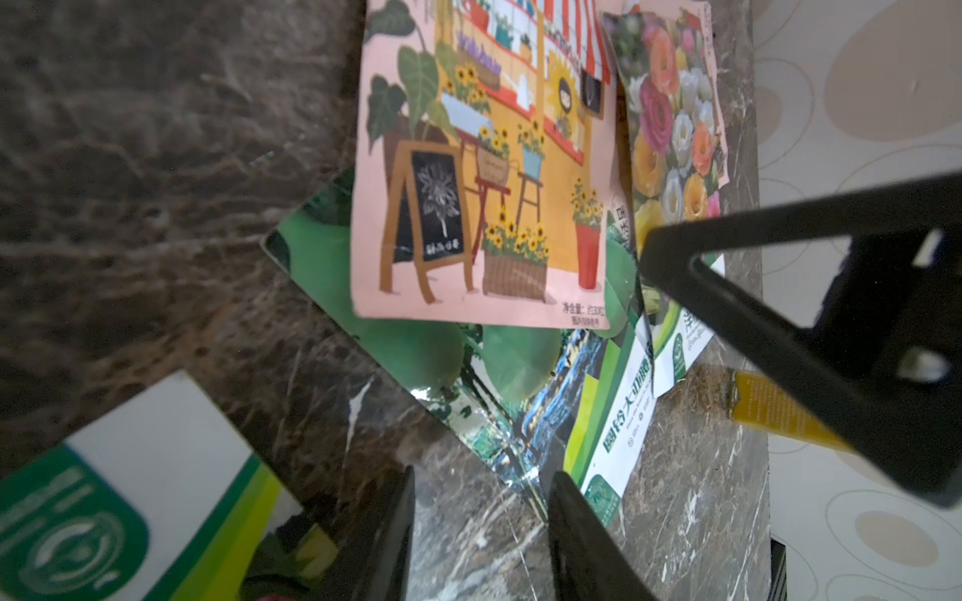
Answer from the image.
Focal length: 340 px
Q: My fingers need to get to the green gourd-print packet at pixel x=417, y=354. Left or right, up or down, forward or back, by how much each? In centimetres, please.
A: Left 1.8 cm; up 3.0 cm; forward 2.0 cm
